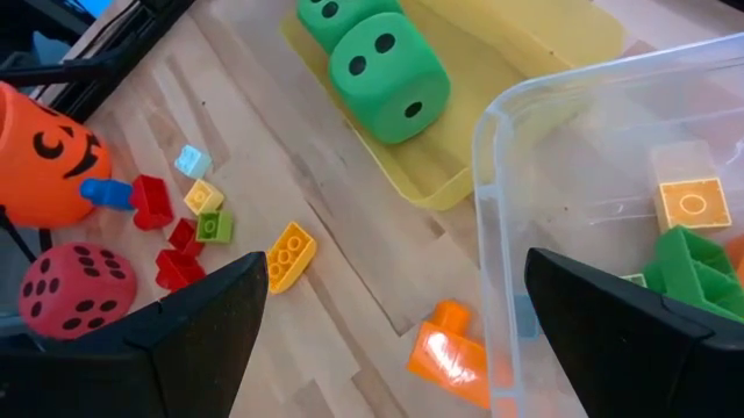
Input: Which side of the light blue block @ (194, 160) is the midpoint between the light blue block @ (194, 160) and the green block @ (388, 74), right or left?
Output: right
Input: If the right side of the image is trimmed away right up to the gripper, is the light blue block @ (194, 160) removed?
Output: no
